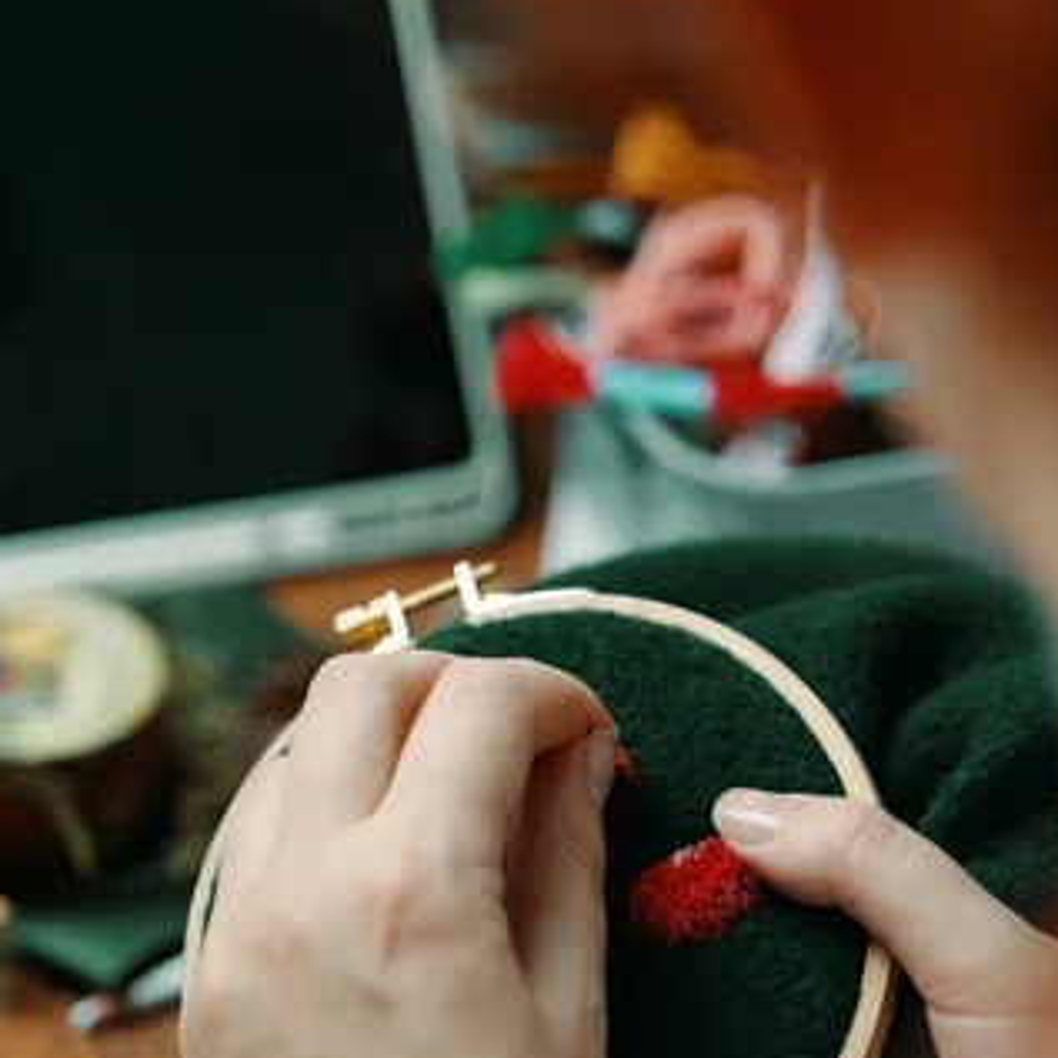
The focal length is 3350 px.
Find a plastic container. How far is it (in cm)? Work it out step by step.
Location: (732, 502)
Edge pixels: (552, 488), (966, 508)
Size in pixels = sqrt((966 - 552)^2 + (508 - 488)^2) = 414 px
Real size ≈ 14.1 cm
Distance from the camera = focal length * real size / size in pixels = 3350 * 14.1 / 414 = 114.1 cm
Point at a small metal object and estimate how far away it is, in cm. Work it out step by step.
Location: (398, 609)
Edge pixels: (338, 635), (498, 572)
Size in pixels = sqrt((498 - 338)^2 + (635 - 572)^2) = 172 px
Real size ≈ 4.6 cm
Distance from the camera = focal length * real size / size in pixels = 3350 * 4.6 / 172 = 89.6 cm
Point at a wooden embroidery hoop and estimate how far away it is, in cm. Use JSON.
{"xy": [872, 972], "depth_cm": 81.4}
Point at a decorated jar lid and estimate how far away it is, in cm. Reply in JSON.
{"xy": [18, 679], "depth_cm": 105.3}
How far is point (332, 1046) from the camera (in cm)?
78.6
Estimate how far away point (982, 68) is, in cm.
56.5
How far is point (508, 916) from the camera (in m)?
0.812
